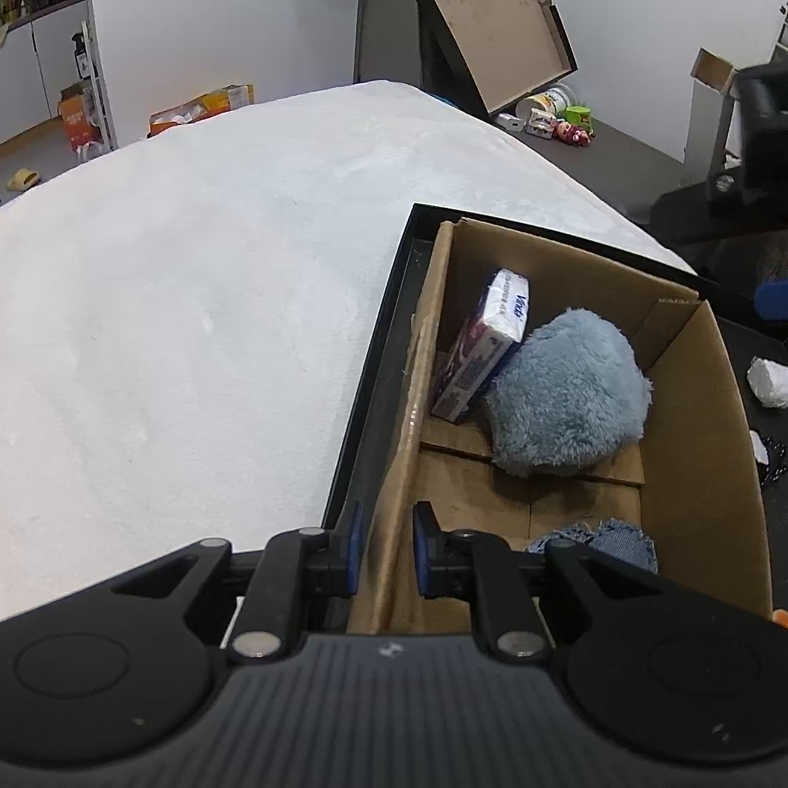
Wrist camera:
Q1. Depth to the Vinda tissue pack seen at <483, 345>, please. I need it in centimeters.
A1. Roughly 19.4 cm.

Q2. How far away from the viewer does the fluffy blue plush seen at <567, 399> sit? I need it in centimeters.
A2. Roughly 17.5 cm.

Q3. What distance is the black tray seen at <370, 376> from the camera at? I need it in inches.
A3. Roughly 9.8 in.

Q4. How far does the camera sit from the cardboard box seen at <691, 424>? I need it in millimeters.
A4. Roughly 193 mm.

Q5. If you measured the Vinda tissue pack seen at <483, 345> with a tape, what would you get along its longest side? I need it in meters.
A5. Roughly 0.085 m.

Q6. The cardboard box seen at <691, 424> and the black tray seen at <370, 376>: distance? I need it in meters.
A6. Roughly 0.177 m.

